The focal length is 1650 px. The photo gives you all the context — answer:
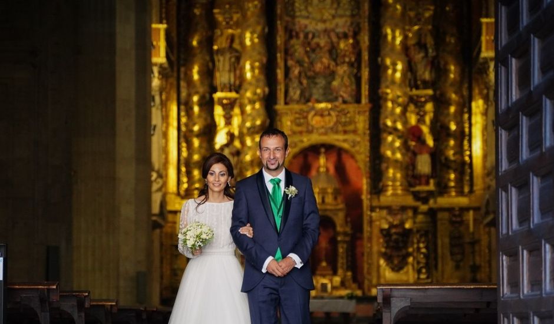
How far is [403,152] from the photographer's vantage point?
1489 inches

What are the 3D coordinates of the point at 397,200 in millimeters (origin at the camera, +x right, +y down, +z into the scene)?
(2729, 874, 37281)

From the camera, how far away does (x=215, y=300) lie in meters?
13.3

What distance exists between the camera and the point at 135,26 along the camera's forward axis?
24.4 metres

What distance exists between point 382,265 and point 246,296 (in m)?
23.8

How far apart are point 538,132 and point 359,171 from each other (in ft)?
91.0

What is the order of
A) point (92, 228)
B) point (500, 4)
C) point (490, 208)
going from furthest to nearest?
point (490, 208) → point (92, 228) → point (500, 4)

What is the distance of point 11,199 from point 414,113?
16.8 metres

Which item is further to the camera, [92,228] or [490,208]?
[490,208]

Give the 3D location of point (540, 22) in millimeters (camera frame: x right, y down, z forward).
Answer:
(1633, -867, 10196)

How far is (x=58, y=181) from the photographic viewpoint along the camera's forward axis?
23.4 m

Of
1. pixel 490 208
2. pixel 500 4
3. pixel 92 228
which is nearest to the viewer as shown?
pixel 500 4

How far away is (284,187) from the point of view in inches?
499

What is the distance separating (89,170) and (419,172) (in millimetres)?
16232

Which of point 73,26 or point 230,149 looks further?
point 230,149

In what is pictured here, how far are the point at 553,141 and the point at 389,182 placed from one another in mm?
27758

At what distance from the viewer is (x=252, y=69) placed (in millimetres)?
38032

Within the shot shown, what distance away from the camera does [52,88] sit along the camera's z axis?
23.5m

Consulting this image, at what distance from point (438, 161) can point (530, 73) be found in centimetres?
2814

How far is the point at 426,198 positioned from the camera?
3818 cm

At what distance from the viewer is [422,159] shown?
37982mm

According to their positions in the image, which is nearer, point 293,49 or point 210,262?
point 210,262

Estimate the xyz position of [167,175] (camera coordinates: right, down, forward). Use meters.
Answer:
(-2.54, 0.31, 38.08)
